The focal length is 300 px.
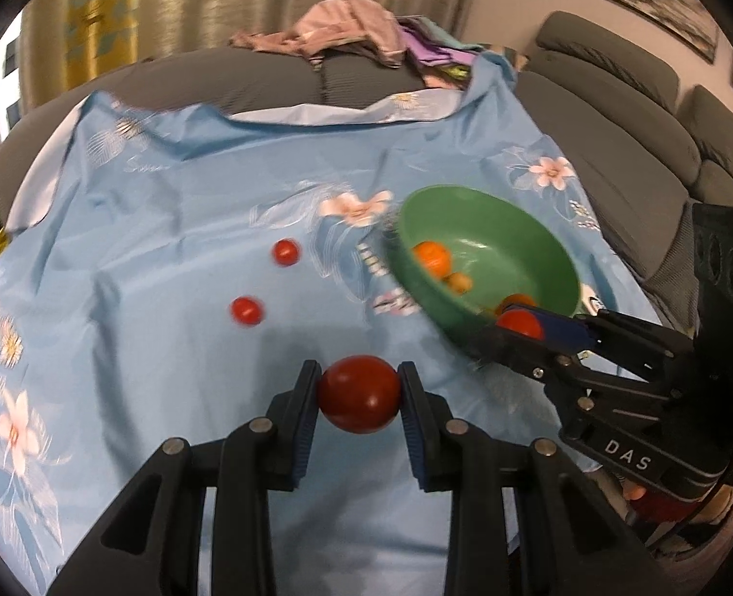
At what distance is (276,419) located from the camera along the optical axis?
0.266ft

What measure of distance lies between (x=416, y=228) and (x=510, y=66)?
2.250 feet

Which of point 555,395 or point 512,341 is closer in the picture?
point 555,395

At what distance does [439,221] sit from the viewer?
0.336 metres

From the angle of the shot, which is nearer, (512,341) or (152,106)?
(512,341)

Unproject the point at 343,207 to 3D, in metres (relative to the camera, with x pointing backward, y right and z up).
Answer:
(-0.347, -0.028, 0.109)

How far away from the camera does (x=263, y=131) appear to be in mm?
484

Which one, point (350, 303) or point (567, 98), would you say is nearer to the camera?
point (350, 303)

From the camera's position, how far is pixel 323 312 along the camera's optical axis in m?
0.274

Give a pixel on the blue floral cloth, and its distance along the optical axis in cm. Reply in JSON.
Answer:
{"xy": [168, 231], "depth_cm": 26.5}

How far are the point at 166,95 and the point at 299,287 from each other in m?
0.450

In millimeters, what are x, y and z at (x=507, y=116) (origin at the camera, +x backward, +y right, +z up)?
(-615, 377, 479)

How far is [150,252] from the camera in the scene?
245 millimetres

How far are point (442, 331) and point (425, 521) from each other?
0.502 ft

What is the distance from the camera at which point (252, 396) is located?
0.211 metres

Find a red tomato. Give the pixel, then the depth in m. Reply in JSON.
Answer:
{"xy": [359, 394], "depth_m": 0.098}

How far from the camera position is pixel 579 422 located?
0.253ft

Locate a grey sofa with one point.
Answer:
[627, 139]

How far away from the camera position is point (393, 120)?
56.7 cm

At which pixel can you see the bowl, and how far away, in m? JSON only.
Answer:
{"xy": [506, 231], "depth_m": 0.339}

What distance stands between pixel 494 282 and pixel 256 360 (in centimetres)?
27.5
